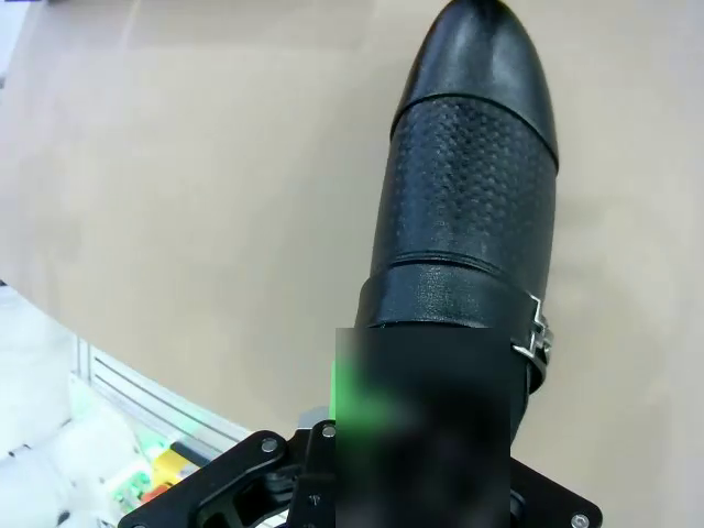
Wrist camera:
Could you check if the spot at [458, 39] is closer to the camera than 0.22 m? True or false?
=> True.
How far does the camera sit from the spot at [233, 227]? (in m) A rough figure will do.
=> I'd estimate 0.26 m.
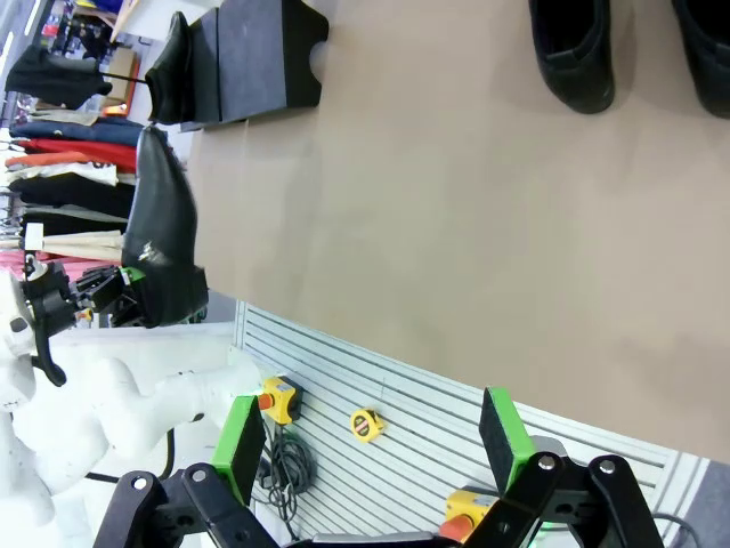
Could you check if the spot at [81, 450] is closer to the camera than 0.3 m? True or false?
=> False.
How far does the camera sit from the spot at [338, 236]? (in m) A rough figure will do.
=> I'd estimate 0.58 m.
